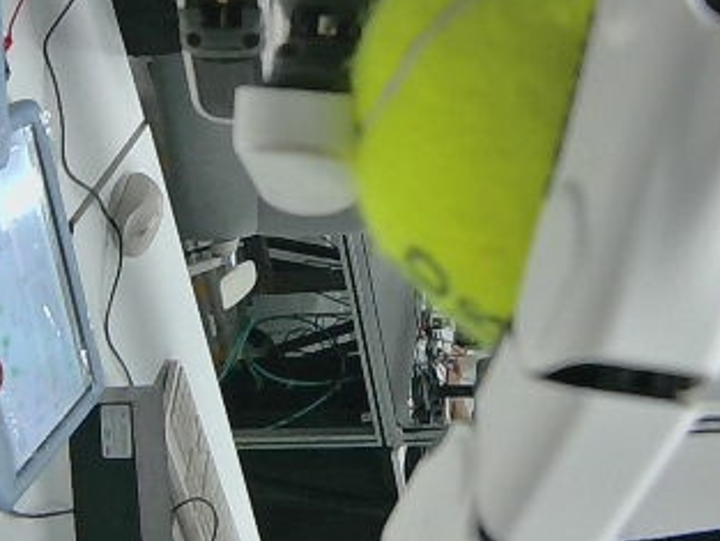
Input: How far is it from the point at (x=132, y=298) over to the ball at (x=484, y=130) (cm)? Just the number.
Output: 114.0
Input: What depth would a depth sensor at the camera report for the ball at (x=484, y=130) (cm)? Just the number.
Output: 11.1
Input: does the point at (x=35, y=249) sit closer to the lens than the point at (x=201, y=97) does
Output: Nope.
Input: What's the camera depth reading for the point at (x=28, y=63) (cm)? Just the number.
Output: 99.9
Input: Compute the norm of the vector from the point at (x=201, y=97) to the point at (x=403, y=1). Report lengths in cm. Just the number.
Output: 8.1
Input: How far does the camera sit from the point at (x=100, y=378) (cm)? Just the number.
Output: 104.7
